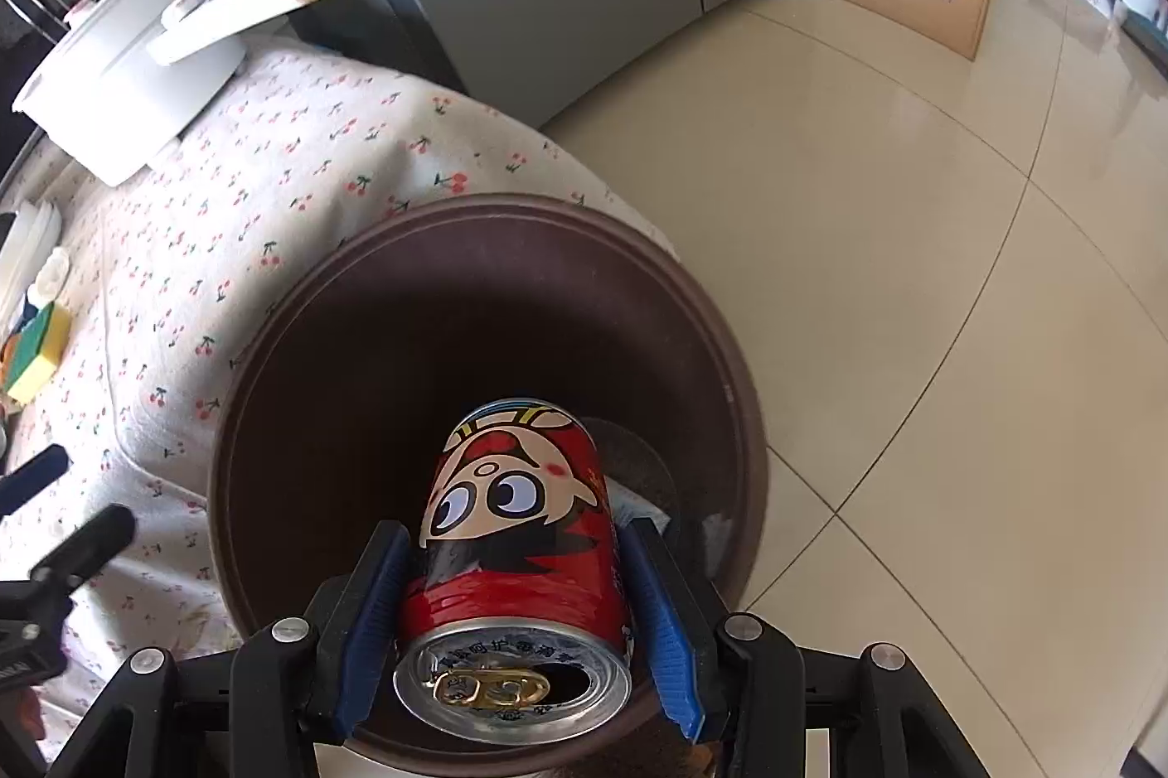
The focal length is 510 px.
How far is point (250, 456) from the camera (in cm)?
25.1
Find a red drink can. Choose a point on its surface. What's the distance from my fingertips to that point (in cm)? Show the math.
Where the fingertips would meet: pixel (522, 541), depth ≈ 12.9 cm
Red drink can: pixel (516, 639), depth ≈ 8.4 cm
Ahead = object depth - fingertip depth = 8.4 - 12.9 = -4.5 cm
Right of the fingertips ≈ -0.1 cm
Down from the fingertips ≈ 0.6 cm
Straight-line distance = sqrt(ahead^2 + right^2 + down^2) = sqrt((-4.5)^2 + (-0.1)^2 + 0.6^2) = 4.5 cm
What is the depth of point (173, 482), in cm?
24.9
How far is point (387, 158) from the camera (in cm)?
23.9
